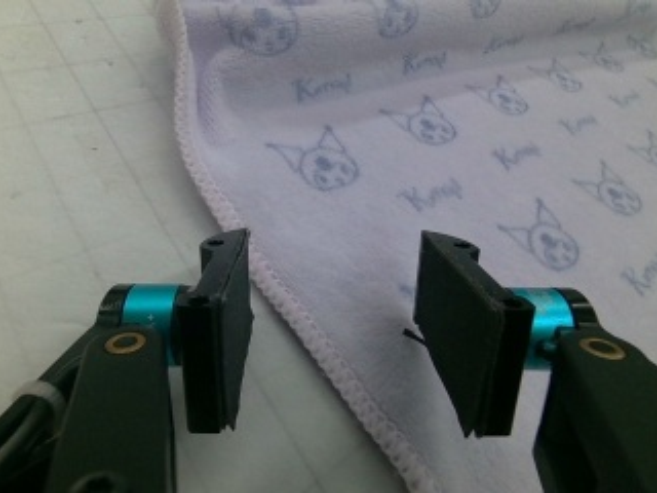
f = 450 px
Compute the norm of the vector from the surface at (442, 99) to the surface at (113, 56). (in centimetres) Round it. They're about 13 centimetres apart.
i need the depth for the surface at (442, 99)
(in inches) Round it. Maybe 7 inches.
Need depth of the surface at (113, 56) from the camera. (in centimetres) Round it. The camera is 15 centimetres from the surface at (113, 56).
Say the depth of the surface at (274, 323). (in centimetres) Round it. Estimated at 9 centimetres.
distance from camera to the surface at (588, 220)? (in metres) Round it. The surface at (588, 220) sits about 0.18 metres away.
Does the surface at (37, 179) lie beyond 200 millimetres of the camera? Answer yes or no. no
